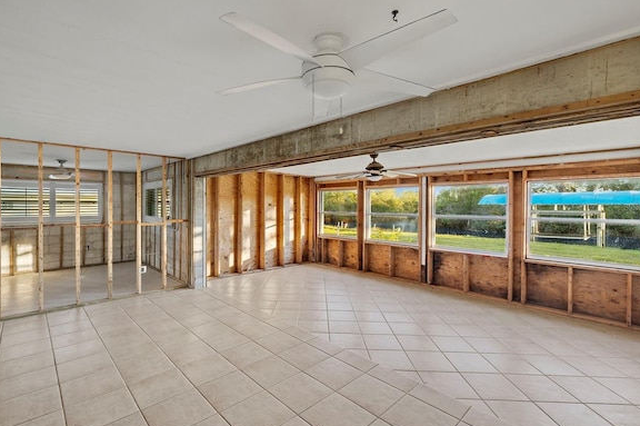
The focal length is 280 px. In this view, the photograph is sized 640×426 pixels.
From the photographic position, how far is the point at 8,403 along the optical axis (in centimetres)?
244

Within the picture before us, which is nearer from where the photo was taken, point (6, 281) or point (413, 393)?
point (413, 393)

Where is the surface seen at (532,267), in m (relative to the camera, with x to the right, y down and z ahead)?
(4.04, 1.03, 5.65)

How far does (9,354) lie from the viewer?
3.23m

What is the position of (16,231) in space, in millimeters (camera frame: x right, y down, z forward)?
(-7589, 468, 6776)

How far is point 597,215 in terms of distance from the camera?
5.24 m

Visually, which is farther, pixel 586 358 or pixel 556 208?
pixel 556 208

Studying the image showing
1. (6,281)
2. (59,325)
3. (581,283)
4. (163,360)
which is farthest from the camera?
(6,281)

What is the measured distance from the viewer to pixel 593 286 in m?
5.05

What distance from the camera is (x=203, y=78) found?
2170 millimetres

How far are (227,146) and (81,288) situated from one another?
14.5 feet

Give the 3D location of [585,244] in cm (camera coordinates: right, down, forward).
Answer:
(479, 56, 540)

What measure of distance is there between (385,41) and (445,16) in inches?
10.5

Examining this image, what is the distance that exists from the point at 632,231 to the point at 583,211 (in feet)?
2.17

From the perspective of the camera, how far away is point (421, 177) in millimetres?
6916

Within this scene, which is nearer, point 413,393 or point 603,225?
point 413,393

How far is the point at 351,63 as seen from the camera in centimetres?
149

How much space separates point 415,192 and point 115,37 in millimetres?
6825

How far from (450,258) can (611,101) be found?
537 centimetres

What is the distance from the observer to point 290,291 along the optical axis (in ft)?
19.8

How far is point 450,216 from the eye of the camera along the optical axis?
6676 millimetres

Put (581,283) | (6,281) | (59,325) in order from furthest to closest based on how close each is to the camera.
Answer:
1. (6,281)
2. (581,283)
3. (59,325)

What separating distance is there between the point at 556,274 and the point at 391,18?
19.4ft
